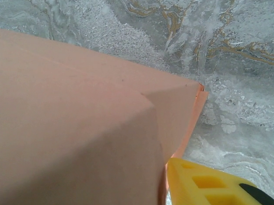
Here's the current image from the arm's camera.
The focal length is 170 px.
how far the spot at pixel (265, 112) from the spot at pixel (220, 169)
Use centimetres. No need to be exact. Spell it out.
Six centimetres
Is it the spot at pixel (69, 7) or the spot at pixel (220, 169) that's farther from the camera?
The spot at pixel (69, 7)
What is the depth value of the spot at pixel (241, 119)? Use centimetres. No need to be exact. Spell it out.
Fifteen centimetres
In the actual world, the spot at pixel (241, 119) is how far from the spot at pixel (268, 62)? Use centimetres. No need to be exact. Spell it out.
Five centimetres
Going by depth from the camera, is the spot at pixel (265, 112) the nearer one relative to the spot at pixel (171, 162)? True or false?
False
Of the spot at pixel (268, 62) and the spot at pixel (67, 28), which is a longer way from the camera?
The spot at pixel (67, 28)
